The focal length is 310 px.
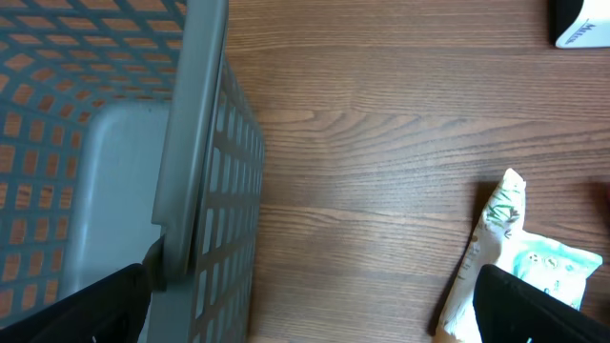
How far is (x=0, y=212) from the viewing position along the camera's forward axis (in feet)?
0.92

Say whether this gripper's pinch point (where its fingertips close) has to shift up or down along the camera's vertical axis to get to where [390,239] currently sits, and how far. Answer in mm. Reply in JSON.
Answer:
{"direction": "down", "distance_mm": 46}

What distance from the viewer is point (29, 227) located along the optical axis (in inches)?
12.24

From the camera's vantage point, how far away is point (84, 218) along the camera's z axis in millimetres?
379

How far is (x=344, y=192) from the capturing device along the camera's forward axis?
378 millimetres

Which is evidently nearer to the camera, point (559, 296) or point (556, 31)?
point (559, 296)

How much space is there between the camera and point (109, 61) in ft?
0.95

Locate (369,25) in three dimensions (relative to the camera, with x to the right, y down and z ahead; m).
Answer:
(0.081, -0.190, 0.397)

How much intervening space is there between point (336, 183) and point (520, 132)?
22.7 centimetres

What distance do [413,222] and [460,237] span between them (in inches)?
2.23

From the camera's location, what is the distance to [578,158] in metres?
0.36

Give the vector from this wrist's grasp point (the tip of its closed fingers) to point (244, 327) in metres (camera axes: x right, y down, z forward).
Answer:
(-0.066, 0.134, 0.238)

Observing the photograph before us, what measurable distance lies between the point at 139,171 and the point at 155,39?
0.615 feet

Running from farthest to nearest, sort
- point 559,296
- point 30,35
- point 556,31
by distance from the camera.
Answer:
point 556,31
point 559,296
point 30,35

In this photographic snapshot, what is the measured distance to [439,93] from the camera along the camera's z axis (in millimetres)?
379

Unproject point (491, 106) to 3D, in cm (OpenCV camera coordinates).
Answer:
(22.3, -8.1, 37.2)

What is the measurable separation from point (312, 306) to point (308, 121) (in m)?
0.23

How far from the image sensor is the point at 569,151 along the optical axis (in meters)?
0.36

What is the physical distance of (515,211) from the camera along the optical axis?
0.998ft

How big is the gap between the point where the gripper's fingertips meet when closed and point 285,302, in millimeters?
303

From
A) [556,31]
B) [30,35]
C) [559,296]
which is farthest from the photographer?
[556,31]

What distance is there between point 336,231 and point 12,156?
1.104 ft

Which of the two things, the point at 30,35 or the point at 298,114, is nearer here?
the point at 30,35

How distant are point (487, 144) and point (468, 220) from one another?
0.309ft

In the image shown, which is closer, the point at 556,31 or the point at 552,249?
the point at 552,249

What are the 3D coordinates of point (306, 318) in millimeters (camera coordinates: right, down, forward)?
(0, 174, 367)

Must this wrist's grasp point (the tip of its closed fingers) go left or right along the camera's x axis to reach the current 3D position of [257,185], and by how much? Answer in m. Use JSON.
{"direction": "left", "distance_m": 0.053}
